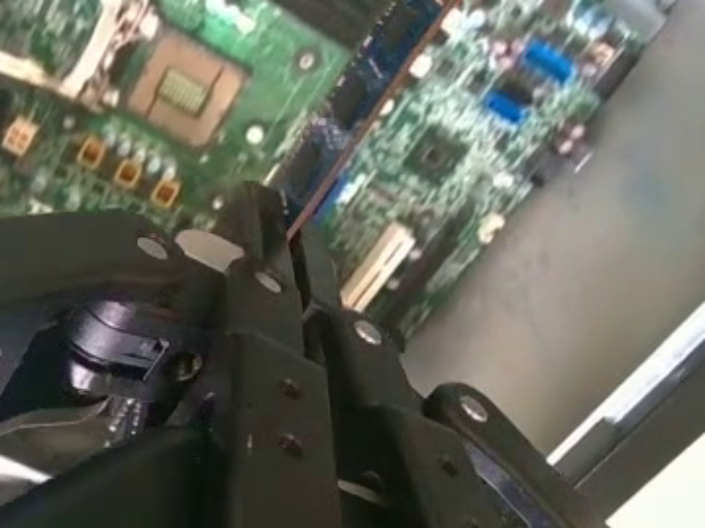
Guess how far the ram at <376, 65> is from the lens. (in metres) Roughly 0.145 metres.
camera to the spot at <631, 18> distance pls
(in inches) It's roughly 13.6 inches from the lens.
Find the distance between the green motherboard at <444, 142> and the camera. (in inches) Roughly 13.9 inches from the viewpoint.
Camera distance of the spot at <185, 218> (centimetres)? The depth is 35.4 centimetres.
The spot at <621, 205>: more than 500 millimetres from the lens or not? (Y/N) N.
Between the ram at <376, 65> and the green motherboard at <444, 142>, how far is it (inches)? It's about 8.3 inches.
